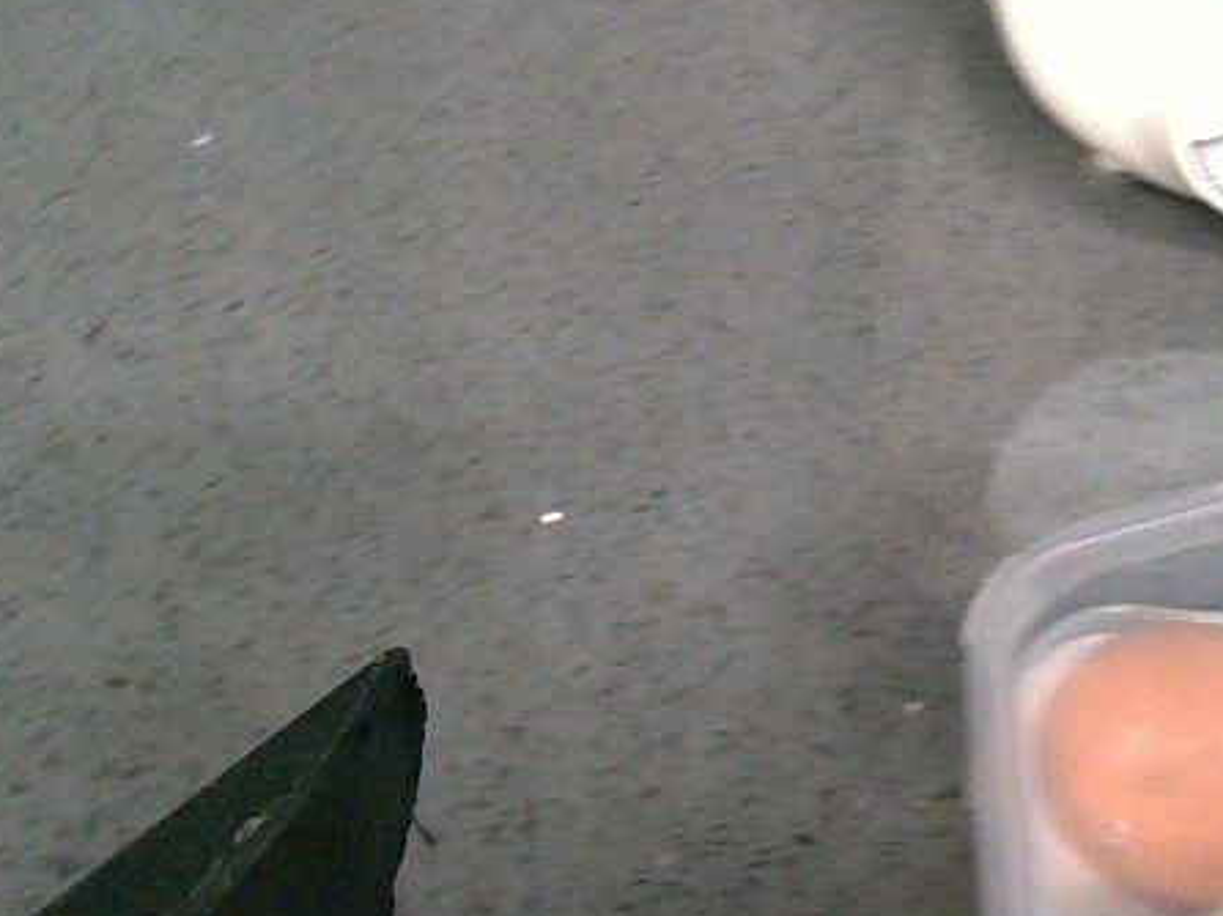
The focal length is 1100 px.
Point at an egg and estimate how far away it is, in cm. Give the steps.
Pixel: (1175, 774)
Opposite edges: (1159, 623), (1194, 909)
Size in pixels = √((1194 - 1159)² + (909 - 623)²) = 288 px
Physical size ≈ 4.2 cm
Distance from the camera = focal length × physical size / size in pixels = 1100 × 4.2 / 288 = 16.0 cm
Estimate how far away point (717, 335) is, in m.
0.286
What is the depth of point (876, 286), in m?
0.304
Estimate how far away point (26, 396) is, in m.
0.252
